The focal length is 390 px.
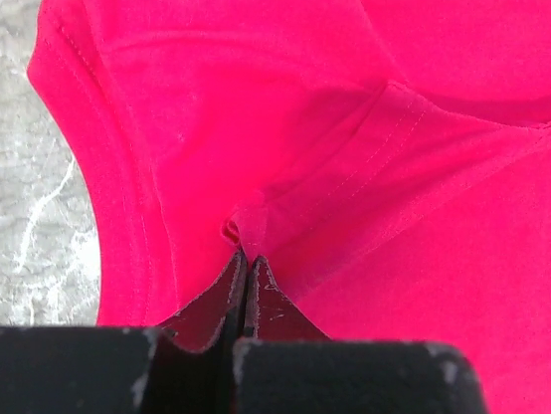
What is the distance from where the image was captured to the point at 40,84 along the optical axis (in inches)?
7.39

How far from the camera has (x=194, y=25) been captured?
0.582 feet

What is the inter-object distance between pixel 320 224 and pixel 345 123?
53 mm

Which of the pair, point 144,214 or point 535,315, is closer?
point 144,214

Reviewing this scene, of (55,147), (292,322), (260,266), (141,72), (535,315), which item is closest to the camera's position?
(292,322)

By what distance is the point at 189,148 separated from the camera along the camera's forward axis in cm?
19.0

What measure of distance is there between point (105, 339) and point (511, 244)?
255mm

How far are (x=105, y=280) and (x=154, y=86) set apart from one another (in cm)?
11.0

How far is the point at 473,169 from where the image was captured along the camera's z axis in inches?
8.30

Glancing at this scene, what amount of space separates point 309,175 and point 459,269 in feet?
0.36

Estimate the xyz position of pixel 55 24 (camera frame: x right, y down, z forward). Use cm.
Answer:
(-10.3, -8.5, 18.0)

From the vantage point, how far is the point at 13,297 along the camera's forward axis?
0.22 metres

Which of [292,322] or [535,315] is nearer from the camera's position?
[292,322]

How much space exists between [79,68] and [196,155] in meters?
0.07

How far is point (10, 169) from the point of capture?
20.0 cm

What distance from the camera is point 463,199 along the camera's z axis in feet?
0.73

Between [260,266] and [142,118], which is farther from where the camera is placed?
[142,118]

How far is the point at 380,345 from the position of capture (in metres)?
0.03

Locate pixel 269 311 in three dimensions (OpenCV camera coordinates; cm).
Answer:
(-0.2, 2.4, 8.9)

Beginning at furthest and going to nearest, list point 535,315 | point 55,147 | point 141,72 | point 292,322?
point 535,315 > point 55,147 > point 141,72 > point 292,322

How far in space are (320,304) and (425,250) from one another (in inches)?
2.69

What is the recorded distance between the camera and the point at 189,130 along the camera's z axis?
18.8cm

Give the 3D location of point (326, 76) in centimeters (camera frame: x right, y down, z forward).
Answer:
(2.5, -6.3, 19.0)
